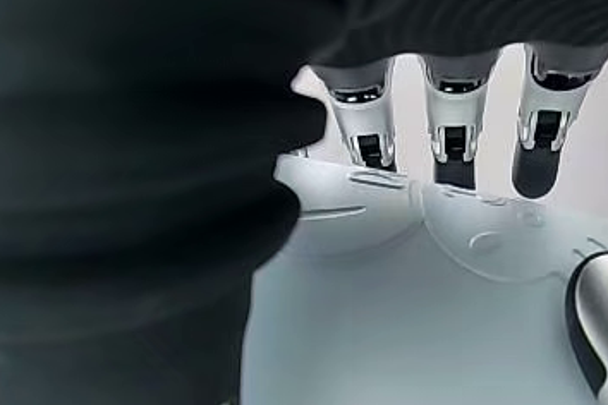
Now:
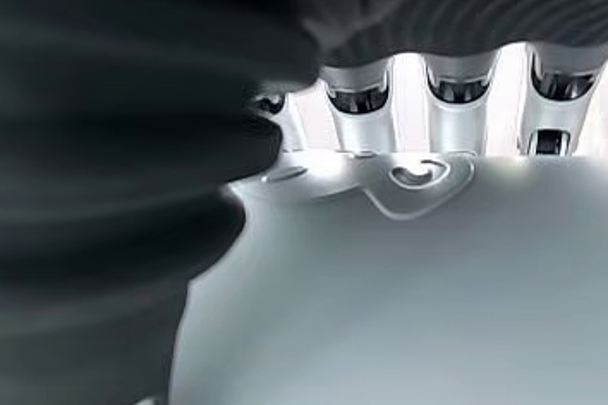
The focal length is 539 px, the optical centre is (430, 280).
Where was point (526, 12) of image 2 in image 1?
on the gripper
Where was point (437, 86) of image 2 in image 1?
on the gripper
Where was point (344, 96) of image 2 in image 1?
on the gripper
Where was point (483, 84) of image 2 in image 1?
on the gripper
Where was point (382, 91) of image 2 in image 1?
on the gripper
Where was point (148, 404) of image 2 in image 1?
on the gripper
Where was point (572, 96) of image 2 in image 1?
on the gripper
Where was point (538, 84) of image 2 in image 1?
on the gripper
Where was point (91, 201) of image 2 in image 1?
on the gripper
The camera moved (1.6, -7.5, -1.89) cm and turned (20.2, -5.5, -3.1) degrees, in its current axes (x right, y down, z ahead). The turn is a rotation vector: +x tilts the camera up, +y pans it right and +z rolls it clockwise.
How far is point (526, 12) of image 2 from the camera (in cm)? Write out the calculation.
Match in image 1: it moves with the camera, so can't triangulate
Depth ≈ 8.1 cm
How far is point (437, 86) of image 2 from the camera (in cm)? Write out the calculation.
Match in image 1: it moves with the camera, so can't triangulate
Depth ≈ 12.0 cm
